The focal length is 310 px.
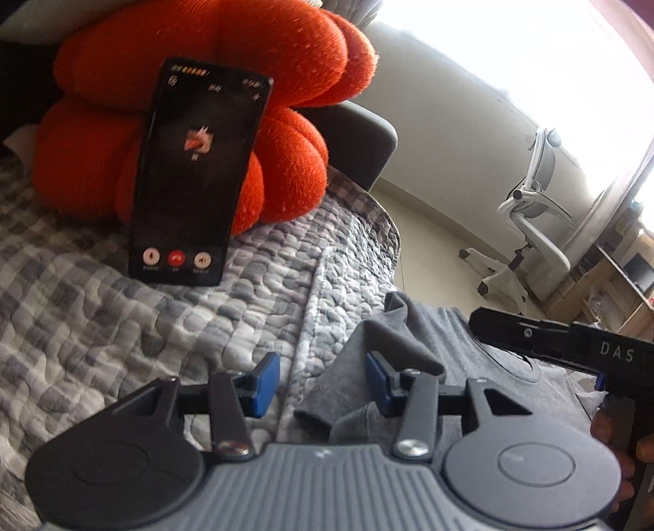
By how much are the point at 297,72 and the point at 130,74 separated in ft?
0.406

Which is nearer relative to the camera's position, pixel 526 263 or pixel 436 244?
pixel 436 244

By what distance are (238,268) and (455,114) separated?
1.928 metres

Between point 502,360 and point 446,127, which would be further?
point 446,127

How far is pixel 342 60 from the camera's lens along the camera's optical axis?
20.2 centimetres

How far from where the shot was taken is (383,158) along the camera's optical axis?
1.493 ft

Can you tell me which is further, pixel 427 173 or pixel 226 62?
pixel 427 173

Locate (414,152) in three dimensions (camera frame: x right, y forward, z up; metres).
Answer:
(0.587, 1.764, 0.864)

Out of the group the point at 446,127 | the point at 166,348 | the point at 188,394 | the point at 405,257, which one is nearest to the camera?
the point at 188,394

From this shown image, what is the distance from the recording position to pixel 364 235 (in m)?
0.467

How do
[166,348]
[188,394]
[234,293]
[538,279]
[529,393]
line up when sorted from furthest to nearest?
[538,279] > [529,393] > [234,293] > [166,348] > [188,394]

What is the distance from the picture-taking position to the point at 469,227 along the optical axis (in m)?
1.980

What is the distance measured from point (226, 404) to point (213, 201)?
0.154m

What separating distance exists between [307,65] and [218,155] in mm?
96

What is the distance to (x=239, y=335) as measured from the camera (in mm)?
187

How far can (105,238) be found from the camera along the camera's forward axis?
0.650ft

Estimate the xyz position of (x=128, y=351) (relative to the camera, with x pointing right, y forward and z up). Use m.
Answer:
(-0.114, 0.150, -0.037)

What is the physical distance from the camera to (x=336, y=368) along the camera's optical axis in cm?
18.3

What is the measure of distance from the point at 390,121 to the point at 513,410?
195.8 centimetres

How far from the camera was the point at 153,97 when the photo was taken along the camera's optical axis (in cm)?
13.8

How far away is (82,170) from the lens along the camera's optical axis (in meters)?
0.165

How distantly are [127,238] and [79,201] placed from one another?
0.054m

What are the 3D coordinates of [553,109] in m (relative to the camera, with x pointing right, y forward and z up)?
(1.586, 1.367, 1.224)
